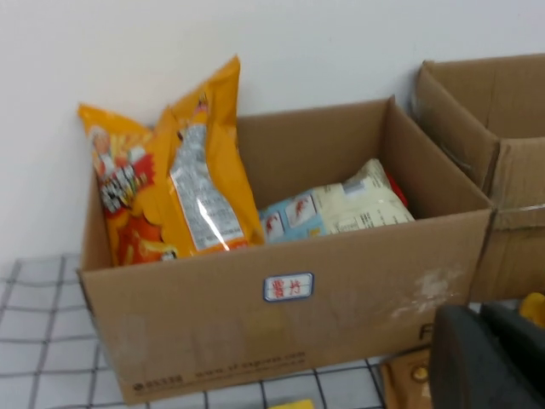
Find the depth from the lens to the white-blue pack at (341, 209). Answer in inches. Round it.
Roughly 19 in
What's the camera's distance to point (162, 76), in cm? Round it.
Roughly 50 cm
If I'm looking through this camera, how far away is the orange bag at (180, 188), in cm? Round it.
Roughly 41 cm
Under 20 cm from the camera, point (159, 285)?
Nope
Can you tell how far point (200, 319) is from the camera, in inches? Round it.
Roughly 15 in
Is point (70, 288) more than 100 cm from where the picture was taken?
Nope
